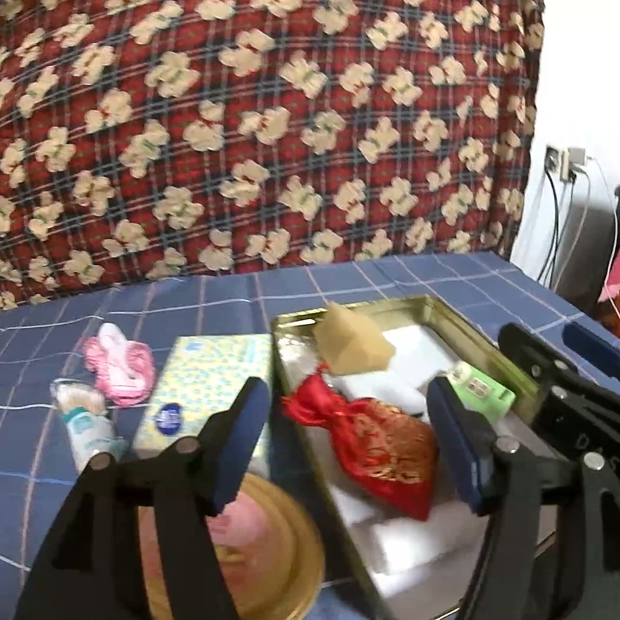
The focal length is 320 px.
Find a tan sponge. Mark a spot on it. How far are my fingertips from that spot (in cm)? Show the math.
Where the fingertips would meet: at (345, 384), depth ≈ 13.1 cm
Tan sponge: at (350, 342), depth ≈ 26.2 cm
Forward = object depth - fingertip depth = 26.2 - 13.1 = 13.1 cm
Right of the fingertips ≈ 0.4 cm
Down from the fingertips ≈ -0.1 cm
Distance = √(forward² + right² + down²) = √(13.1² + 0.4² + (-0.1)²) = 13.1 cm
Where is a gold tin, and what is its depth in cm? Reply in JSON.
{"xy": [461, 333], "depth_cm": 32.9}
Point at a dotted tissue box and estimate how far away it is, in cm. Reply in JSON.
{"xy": [201, 389], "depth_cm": 20.8}
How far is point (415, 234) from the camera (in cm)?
61.2
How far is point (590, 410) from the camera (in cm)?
9.0
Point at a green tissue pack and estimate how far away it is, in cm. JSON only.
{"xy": [484, 389], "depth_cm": 25.4}
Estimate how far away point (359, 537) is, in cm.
14.7
